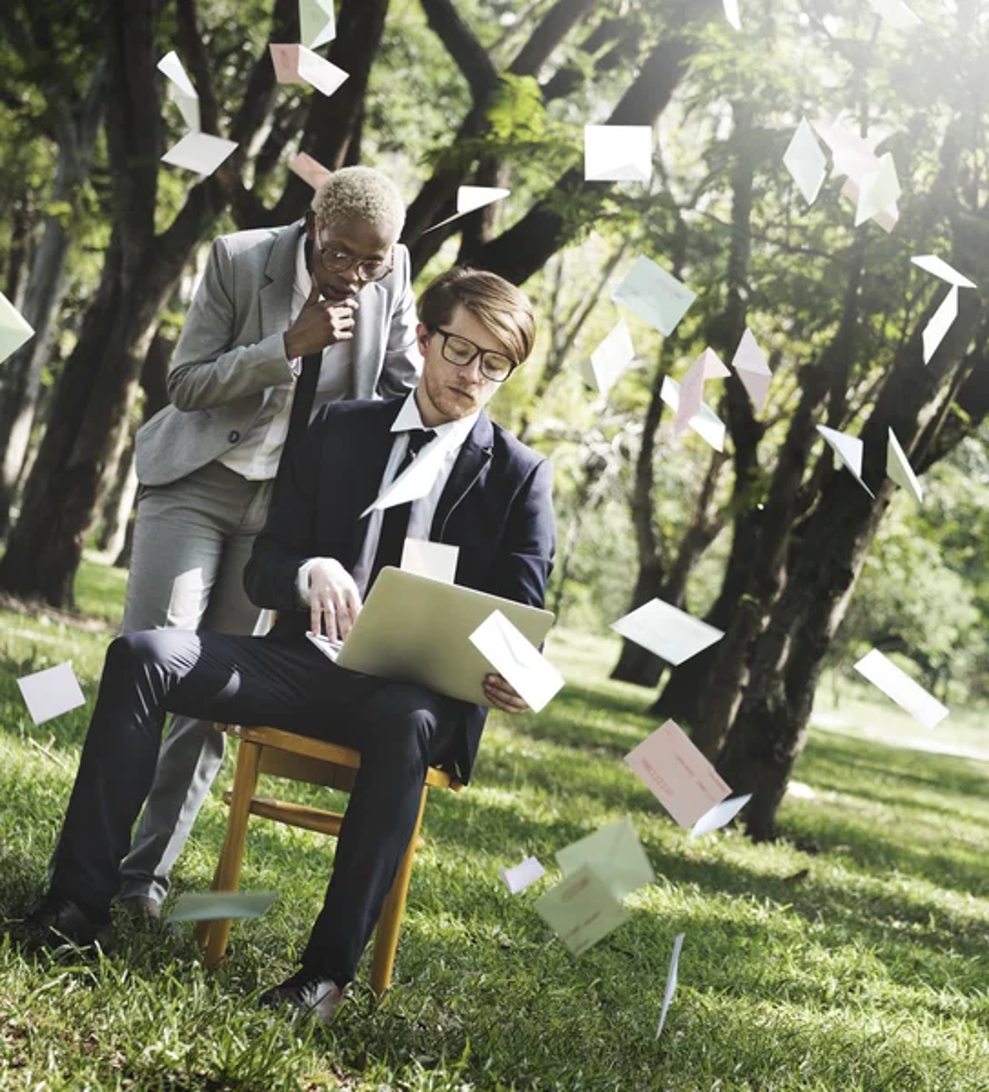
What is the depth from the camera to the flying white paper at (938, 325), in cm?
609.6
